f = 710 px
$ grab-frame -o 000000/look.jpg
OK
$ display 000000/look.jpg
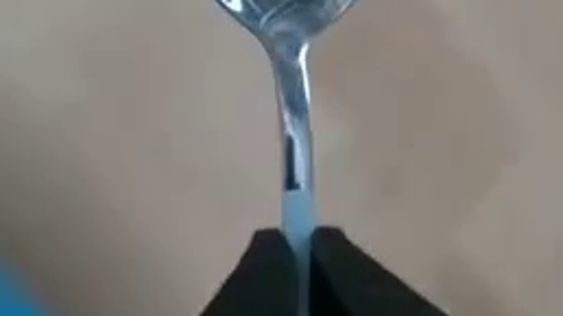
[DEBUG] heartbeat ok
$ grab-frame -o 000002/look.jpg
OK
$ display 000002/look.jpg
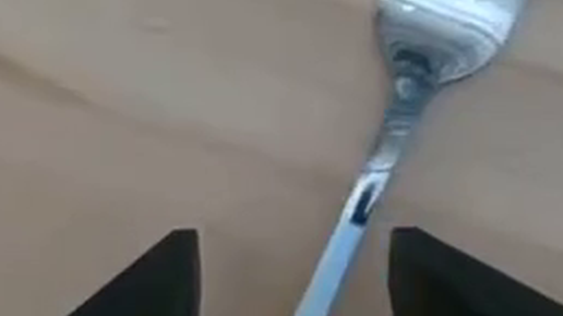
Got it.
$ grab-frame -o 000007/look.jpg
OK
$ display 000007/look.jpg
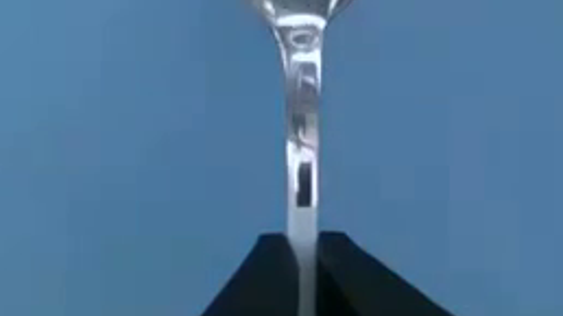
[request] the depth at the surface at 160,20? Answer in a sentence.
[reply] The range from the camera to the surface at 160,20 is 0.155 m.
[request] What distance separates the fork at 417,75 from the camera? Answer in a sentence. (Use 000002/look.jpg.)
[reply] The camera is separated from the fork at 417,75 by 0.128 m.
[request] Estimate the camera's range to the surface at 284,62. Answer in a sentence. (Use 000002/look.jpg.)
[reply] From the lens, the surface at 284,62 is about 0.132 m away.
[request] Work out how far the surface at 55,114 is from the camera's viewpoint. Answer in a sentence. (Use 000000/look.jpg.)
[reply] The surface at 55,114 is at a depth of 0.191 m.
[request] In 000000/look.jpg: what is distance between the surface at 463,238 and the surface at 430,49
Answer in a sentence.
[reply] The distance from the surface at 463,238 to the surface at 430,49 is 0.061 m.
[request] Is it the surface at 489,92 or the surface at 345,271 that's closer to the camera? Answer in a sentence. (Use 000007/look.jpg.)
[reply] In the comparison between the surface at 489,92 and the surface at 345,271, the closer to the camera is the surface at 345,271.
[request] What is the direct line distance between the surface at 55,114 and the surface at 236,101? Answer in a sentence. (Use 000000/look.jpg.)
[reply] Taking depth into account, the surface at 55,114 and the surface at 236,101 are 0.051 m apart.
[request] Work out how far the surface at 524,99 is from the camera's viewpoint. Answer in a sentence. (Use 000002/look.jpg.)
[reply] Relative to the camera, the surface at 524,99 sits at a depth of 0.126 m.
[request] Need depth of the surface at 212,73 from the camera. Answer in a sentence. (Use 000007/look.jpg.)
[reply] The image puts the surface at 212,73 at a depth of 0.157 m.
